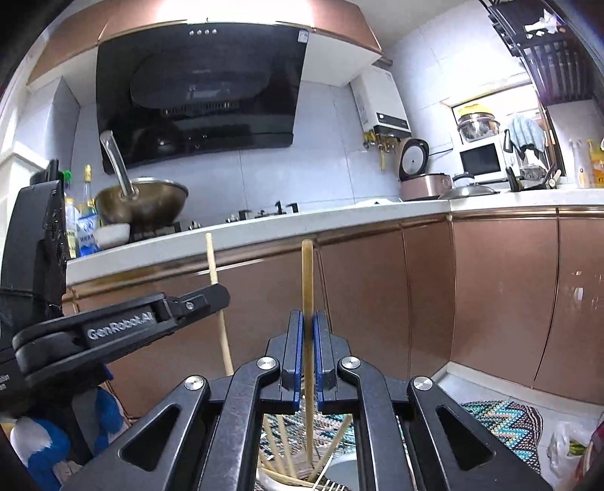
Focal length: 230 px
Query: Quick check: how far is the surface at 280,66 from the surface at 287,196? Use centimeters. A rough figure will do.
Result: 62 centimeters
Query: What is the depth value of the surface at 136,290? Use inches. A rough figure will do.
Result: 14 inches
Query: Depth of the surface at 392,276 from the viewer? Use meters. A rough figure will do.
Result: 0.63 meters
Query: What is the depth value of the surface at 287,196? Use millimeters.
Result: 1085 millimeters
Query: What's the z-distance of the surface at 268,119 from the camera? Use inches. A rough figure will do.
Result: 35 inches
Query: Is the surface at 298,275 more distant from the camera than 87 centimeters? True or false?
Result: False
